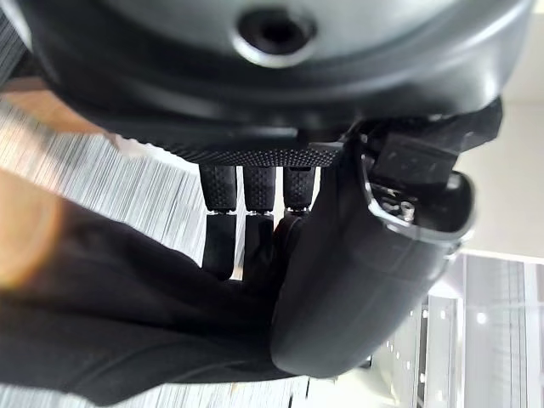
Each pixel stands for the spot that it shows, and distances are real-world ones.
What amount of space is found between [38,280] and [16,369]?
34 millimetres

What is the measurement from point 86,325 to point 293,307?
0.08m

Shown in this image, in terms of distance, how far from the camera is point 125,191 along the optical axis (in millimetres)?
661

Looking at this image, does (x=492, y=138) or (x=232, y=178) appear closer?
(x=492, y=138)

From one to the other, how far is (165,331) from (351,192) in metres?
0.10

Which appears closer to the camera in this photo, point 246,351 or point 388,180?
point 388,180

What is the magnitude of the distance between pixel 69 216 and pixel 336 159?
0.426 ft

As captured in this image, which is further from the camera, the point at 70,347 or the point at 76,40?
the point at 70,347

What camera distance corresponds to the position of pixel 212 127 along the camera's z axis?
6.0 centimetres

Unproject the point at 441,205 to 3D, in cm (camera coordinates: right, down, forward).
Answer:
(4.1, -0.2, 6.7)

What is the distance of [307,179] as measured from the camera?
0.14m

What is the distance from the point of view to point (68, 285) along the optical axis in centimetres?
10.1

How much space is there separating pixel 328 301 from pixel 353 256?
0.02m

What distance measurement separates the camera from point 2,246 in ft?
0.38

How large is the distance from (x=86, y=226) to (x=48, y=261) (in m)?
0.02

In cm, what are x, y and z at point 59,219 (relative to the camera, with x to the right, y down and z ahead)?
(-10.9, 0.3, 12.4)

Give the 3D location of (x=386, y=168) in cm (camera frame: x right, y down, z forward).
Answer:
(2.6, -1.2, 6.5)

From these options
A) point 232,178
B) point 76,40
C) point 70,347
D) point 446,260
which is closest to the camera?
point 76,40

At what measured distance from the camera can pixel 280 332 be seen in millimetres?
91

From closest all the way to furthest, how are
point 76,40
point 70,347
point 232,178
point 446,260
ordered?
point 76,40 → point 446,260 → point 70,347 → point 232,178

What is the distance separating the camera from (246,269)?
13.1 centimetres

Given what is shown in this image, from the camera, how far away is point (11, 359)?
0.09 meters

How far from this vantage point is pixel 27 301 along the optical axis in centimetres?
9.6
